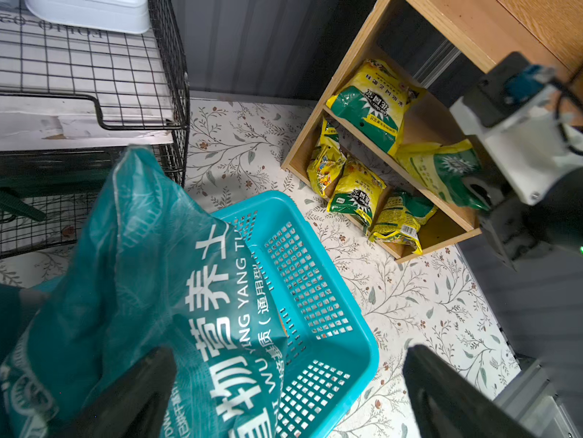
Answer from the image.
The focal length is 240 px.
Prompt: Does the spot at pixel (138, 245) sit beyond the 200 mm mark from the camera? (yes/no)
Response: no

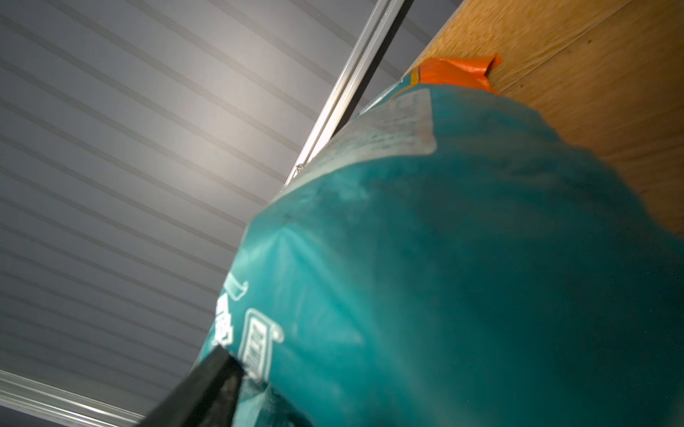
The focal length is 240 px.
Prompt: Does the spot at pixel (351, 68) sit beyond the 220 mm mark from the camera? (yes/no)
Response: yes

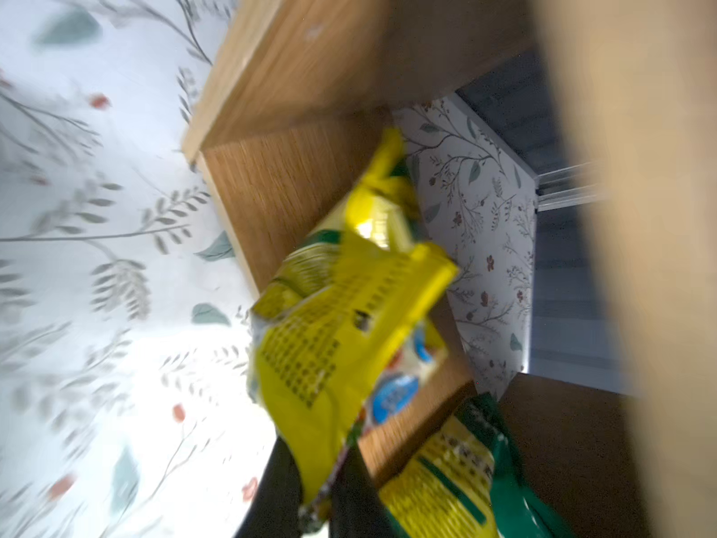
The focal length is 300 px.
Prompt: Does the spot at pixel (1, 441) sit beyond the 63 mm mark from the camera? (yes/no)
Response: yes

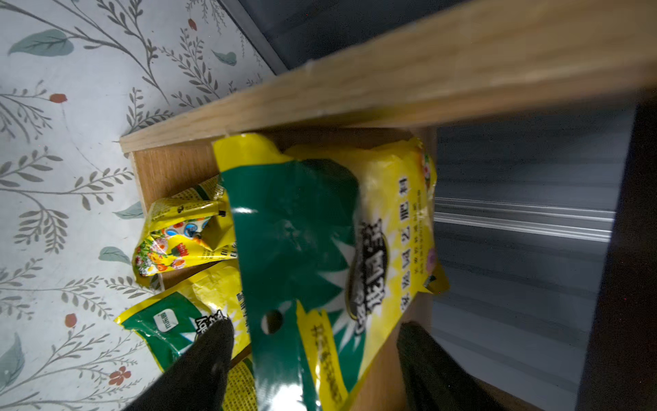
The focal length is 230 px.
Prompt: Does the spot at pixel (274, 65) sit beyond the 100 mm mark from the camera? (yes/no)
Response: yes

